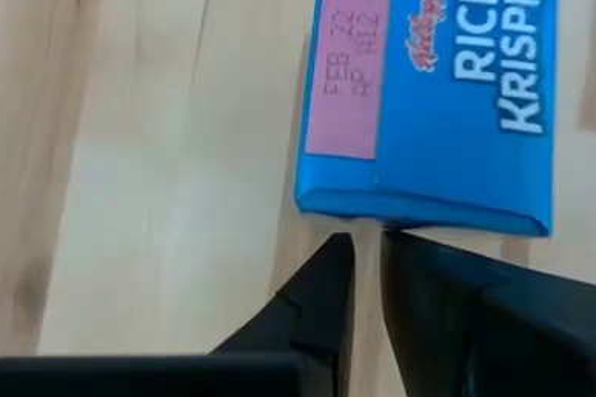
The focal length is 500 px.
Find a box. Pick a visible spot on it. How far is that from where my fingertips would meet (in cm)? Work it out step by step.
Where the fingertips would meet: at (365, 256), depth ≈ 11.0 cm
Box: at (425, 151), depth ≈ 8.8 cm
Ahead = object depth - fingertip depth = 8.8 - 11.0 = -2.2 cm
Right of the fingertips ≈ 0.9 cm
Down from the fingertips ≈ -2.2 cm
Distance = √(ahead² + right² + down²) = √((-2.2)² + 0.9² + (-2.2)²) = 3.2 cm
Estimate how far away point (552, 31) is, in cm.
9.1
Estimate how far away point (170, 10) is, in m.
0.216
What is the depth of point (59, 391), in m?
0.035
